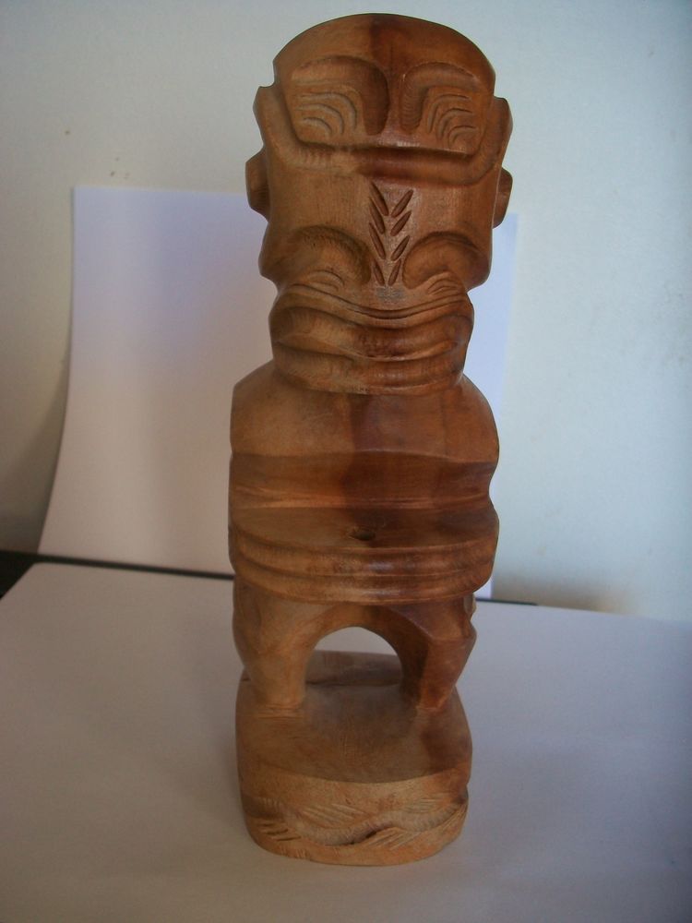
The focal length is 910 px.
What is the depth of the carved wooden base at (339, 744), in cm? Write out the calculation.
Edges: (236, 758), (472, 758)
Real span: about 6.7 cm
Apparent span = 472 - 236 = 236 px
Distance from the camera = focal length * real span / apparent span = 910 * 6.7 / 236 = 25.8 cm
